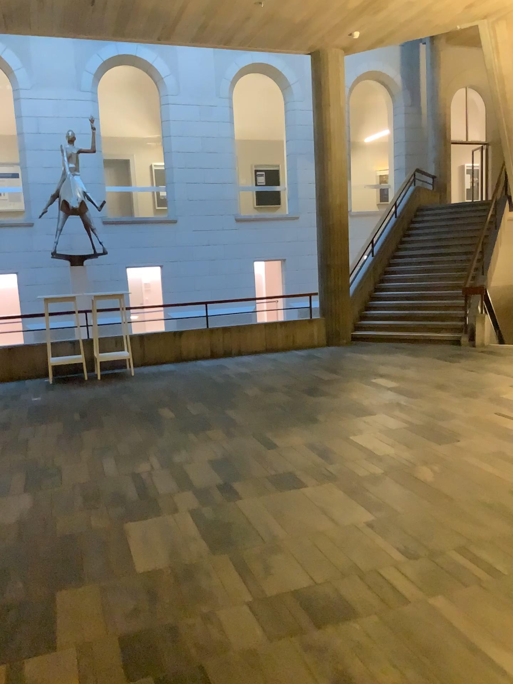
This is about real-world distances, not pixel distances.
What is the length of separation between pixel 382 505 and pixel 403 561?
2.13 ft

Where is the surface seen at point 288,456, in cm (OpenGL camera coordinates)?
(26, -95, -439)

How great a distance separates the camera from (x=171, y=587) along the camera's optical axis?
2.73 metres

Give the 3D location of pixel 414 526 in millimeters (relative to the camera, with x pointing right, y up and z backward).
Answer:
(899, -1087, -3217)

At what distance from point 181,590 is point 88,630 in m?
0.46

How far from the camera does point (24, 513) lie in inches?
142

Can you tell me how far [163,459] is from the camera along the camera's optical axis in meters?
4.46

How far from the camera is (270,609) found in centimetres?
253

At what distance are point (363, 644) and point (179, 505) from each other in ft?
5.40

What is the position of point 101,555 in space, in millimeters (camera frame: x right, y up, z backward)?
(-825, -1187, -3047)

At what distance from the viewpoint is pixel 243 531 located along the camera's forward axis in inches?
128

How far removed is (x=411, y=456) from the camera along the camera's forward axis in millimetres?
4262

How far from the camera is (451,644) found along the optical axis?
88.7 inches

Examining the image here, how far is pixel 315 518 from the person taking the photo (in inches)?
133

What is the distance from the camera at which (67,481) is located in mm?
4109
